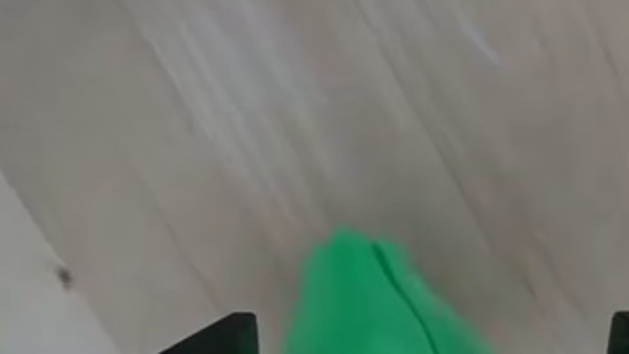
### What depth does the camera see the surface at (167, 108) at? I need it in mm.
~152 mm

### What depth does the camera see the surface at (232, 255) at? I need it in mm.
~152 mm

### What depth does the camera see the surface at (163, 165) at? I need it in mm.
~153 mm

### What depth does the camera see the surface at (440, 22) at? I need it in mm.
~144 mm

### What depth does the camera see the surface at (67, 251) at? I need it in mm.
~157 mm

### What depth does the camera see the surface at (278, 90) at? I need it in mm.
~149 mm

